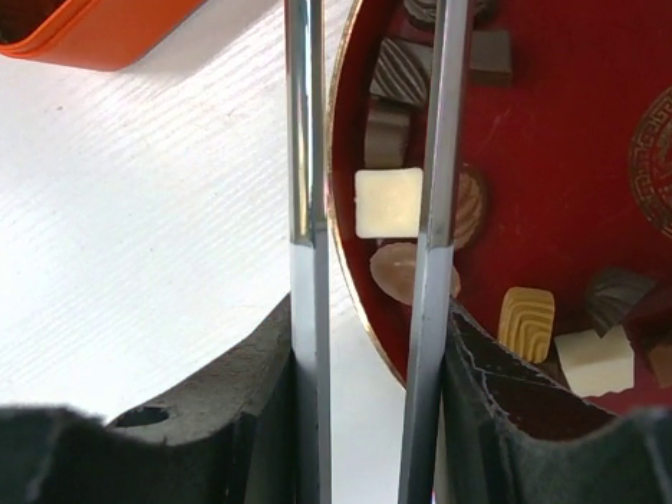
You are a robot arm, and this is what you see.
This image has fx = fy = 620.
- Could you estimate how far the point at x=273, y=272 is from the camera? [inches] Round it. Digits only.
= 11
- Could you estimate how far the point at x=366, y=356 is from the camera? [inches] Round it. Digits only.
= 11
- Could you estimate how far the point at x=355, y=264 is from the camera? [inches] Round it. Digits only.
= 10
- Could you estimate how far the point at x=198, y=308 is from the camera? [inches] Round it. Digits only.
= 12
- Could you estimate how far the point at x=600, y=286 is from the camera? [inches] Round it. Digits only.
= 9
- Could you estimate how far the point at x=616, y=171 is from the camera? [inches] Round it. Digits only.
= 9
